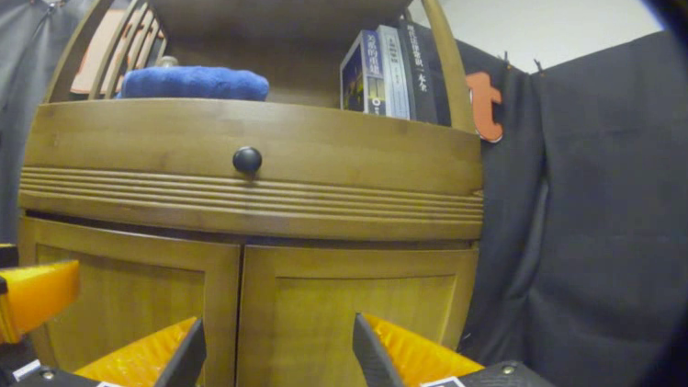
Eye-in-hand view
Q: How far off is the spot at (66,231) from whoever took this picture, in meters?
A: 0.170m
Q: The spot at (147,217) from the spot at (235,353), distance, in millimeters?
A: 160mm
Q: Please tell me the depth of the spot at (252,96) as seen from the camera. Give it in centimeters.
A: 29.1cm
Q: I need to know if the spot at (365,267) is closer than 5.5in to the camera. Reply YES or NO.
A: NO
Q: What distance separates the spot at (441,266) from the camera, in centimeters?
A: 28.6cm
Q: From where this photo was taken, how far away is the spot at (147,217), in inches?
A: 7.9in
